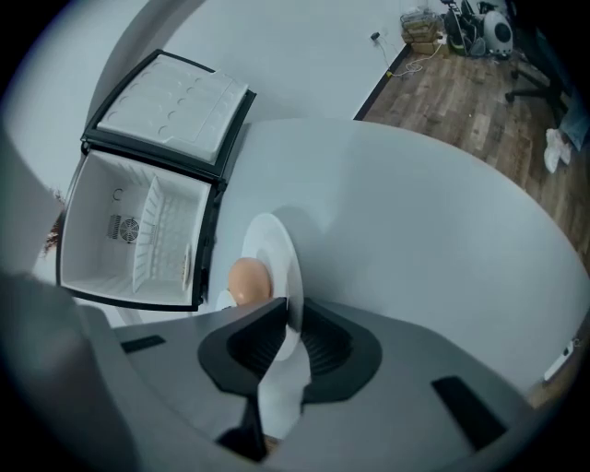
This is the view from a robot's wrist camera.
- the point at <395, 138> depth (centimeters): 8.1
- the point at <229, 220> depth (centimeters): 32.6
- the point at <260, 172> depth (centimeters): 24.2
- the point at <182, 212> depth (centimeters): 48.6
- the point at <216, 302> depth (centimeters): 31.7
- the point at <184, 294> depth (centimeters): 34.8
